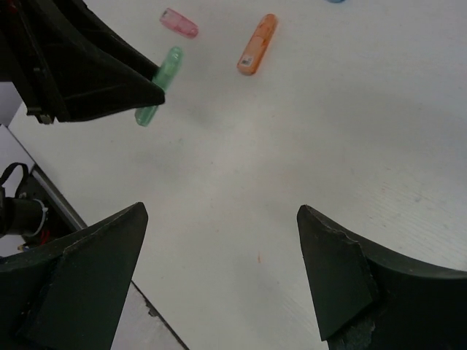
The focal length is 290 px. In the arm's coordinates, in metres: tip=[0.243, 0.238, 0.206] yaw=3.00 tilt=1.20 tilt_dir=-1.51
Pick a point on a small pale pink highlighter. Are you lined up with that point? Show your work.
Small pale pink highlighter: pixel (171, 18)
Spot straight below the gripper: (304, 234)
Error right in the image ≈ -0.185 m
Error up in the image ≈ 0.341 m
Image right, in the arm's axes = (cos(yaw), sin(yaw)) = (cos(3.00), sin(3.00)) = (-0.990, 0.141)
Image up, in the arm's axes = (-sin(yaw), cos(yaw)) = (-0.141, -0.990)
Move = error right · image right + error up · image up = -0.185 · (-0.990, 0.141) + 0.341 · (-0.141, -0.990) = (0.135, -0.364) m
Target = tip + move = (0.243, 0.238) + (0.135, -0.364) = (0.378, -0.126) m
Length of the move = √(0.135² + (-0.364)²) = 0.388 m
Lined up (within 0.02 m)? 0.388 ≥ 0.02, so no
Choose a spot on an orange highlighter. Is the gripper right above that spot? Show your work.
Orange highlighter: pixel (252, 56)
Spot straight below the gripper: (304, 234)
Error right in the image ≈ -0.050 m
Error up in the image ≈ 0.228 m
Image right, in the arm's axes = (cos(yaw), sin(yaw)) = (cos(3.00), sin(3.00)) = (-0.990, 0.141)
Image up, in the arm's axes = (-sin(yaw), cos(yaw)) = (-0.141, -0.990)
Move = error right · image right + error up · image up = -0.050 · (-0.990, 0.141) + 0.228 · (-0.141, -0.990) = (0.017, -0.233) m
Target = tip + move = (0.243, 0.238) + (0.017, -0.233) = (0.260, 0.005) m
Length of the move = √(0.017² + (-0.233)²) = 0.234 m
Lined up (within 0.02 m)? 0.234 ≥ 0.02, so no
